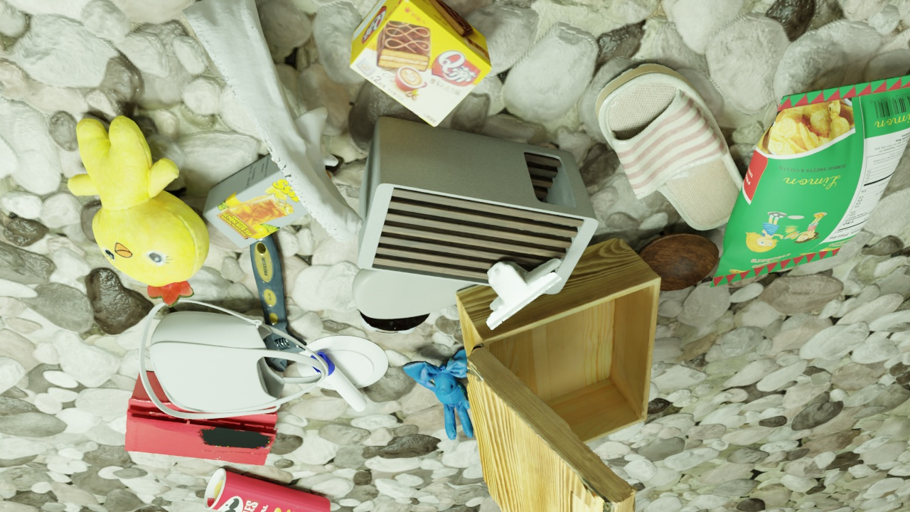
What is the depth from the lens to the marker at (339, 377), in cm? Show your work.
Edges: (313, 353), (364, 410)
Actual size across the view ≈ 11.3 cm
Size in pixels = sqrt((364 - 313)^2 + (410 - 353)^2) = 76 px
Focal length ≈ 650 px
Depth = focal length * actual size / size in pixels = 650 * 11.3 / 76 = 96.6 cm
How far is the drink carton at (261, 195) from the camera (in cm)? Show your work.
Edges: (212, 225), (288, 181)
Actual size across the view ≈ 9.6 cm
Size in pixels = sqrt((288 - 212)^2 + (225 - 181)^2) = 88 px
Depth = focal length * actual size / size in pixels = 650 * 9.6 / 88 = 70.9 cm
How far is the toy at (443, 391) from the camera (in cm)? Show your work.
Edges: (430, 363), (451, 439)
Actual size across the view ≈ 12.0 cm
Size in pixels = sqrt((451 - 430)^2 + (439 - 363)^2) = 79 px
Depth = focal length * actual size / size in pixels = 650 * 12.0 / 79 = 98.7 cm
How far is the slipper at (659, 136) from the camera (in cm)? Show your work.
Edges: (630, 68), (716, 228)
Actual size across the view ≈ 20.3 cm
Size in pixels = sqrt((716 - 630)^2 + (228 - 68)^2) = 182 px
Depth = focal length * actual size / size in pixels = 650 * 20.3 / 182 = 72.5 cm
